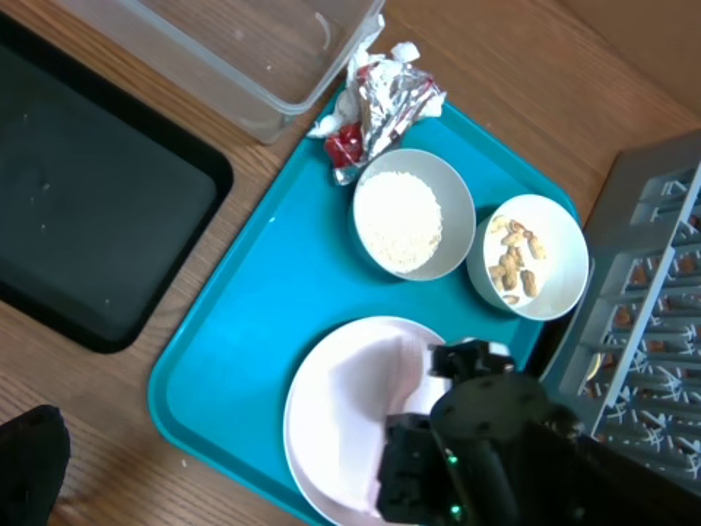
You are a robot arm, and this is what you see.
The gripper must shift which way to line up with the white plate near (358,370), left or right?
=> right
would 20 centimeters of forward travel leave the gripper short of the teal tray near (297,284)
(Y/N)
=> Y
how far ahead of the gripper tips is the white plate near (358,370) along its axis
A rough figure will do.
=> approx. 0.27 meters
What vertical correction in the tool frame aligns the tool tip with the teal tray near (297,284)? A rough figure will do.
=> down by 0.14 meters
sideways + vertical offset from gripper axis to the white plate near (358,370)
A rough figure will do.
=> right by 0.06 meters, down by 0.20 meters
